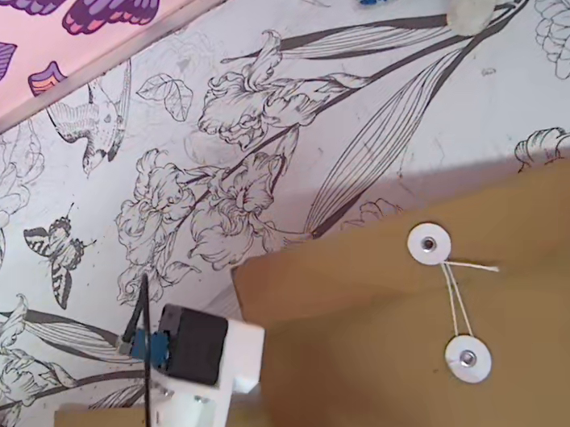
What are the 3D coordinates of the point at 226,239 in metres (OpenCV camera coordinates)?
(-0.051, 0.019, 0.440)

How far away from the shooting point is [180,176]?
468 mm

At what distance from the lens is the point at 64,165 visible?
20.39 inches

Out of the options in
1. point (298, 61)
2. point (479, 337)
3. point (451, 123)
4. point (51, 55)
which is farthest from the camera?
point (51, 55)

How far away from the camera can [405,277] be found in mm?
386

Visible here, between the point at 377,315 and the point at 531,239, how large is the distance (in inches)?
4.02

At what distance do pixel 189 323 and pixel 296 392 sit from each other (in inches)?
6.29

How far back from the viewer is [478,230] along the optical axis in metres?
0.379

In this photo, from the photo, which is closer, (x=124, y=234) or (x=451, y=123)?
(x=451, y=123)

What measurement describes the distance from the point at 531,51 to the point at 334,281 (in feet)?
0.633

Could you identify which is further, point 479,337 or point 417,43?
point 417,43

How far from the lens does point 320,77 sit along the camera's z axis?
0.441 meters

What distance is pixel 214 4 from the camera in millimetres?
499

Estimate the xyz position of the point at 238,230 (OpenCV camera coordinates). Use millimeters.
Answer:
(-41, 12, 438)

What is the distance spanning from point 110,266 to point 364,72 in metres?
0.263

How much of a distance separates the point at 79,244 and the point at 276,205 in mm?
198

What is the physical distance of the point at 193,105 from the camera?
47.8 centimetres

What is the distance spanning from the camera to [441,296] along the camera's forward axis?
37.8cm

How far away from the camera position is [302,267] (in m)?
0.410

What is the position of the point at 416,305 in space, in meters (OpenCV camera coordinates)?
(0.081, 0.056, 0.381)

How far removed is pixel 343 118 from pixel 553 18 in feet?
0.474

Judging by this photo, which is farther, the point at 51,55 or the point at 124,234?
the point at 51,55

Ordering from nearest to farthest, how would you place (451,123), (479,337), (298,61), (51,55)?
(479,337), (451,123), (298,61), (51,55)
